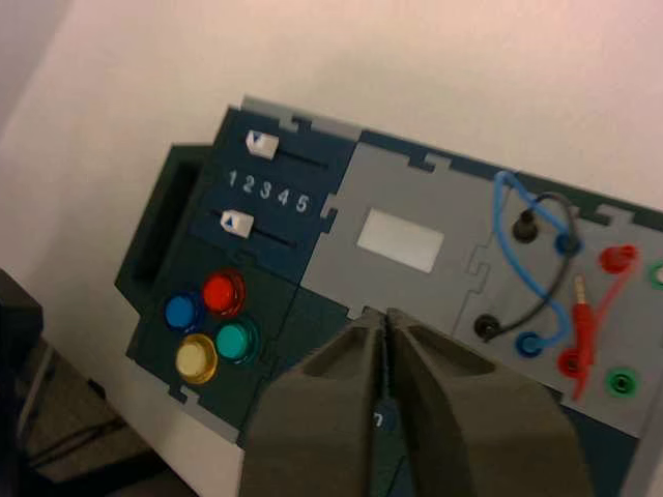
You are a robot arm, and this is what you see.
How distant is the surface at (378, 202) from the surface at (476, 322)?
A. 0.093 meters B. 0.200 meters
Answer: A
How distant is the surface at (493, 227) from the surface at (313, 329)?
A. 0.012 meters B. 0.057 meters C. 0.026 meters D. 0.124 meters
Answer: D
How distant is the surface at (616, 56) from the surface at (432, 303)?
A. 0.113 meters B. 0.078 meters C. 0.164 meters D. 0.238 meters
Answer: D
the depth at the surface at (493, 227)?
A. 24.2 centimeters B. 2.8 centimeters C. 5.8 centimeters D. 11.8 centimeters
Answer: A
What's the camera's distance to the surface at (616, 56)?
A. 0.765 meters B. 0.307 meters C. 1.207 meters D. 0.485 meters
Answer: B
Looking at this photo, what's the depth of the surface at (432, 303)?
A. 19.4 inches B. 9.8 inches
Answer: B
